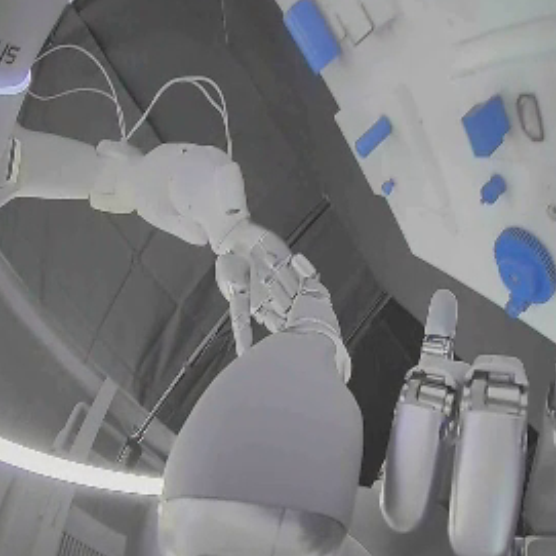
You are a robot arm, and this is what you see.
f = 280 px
Q1. What's the depth of the spot at <156, 372> in this frame, in inches? Reply in plain English.
A1. Maybe 51.7 inches.

Q2. From where the camera sits, does the spot at <464, 228> lie nearer than the gear at <522, 263>?
A2. no

Q3. What's the z-distance of the spot at <353, 306> from the camera, in inches? Reply in plain English.
A3. 50.5 inches from the camera.

Q4. Which lies at a shorter distance from the camera: the spot at <122, 343> or the spot at <440, 91>? Reply in plain English.
A4. Should be the spot at <440, 91>.

Q5. Along the viewing direction, how far away is the spot at <171, 300>, in inches? Reply in plain English.
A5. The spot at <171, 300> sits about 48.8 inches away.

Q6. The spot at <479, 40> is less than 8 inches from camera, true?
A6. yes

Q7. Give me the direct distance from the spot at <156, 372> to the gear at <522, 263>. I need it in inches. Reply in plain English.
A7. It comes to 56.8 inches.

